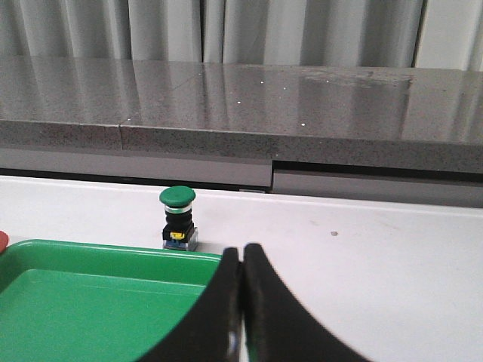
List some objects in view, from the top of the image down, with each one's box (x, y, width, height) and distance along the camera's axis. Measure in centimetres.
1. black bottle with green cap: [159, 186, 39, 65]; 39.9 cm
2. green tray: [0, 240, 220, 122]; 35.6 cm

